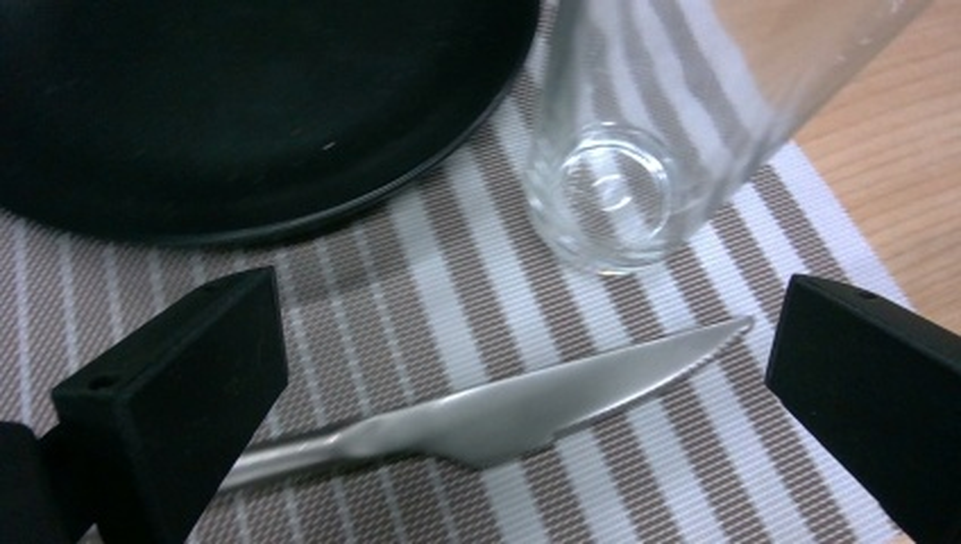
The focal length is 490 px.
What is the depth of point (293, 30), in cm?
18.3
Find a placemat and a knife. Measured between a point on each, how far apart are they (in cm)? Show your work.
Placemat: at (436, 307), depth ≈ 15.3 cm
Knife: at (499, 420), depth ≈ 13.8 cm
Offset across the image ≈ 3.6 cm
Depth offset = 15.3 − 13.8 = 1.5 cm
Straight-line distance = √(offset across the image² + depth offset²) = √(3.6² + 1.5²) = 3.9 cm
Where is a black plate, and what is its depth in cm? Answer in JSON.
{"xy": [214, 121], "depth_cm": 16.7}
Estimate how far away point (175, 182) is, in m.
0.153
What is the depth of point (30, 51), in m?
0.172
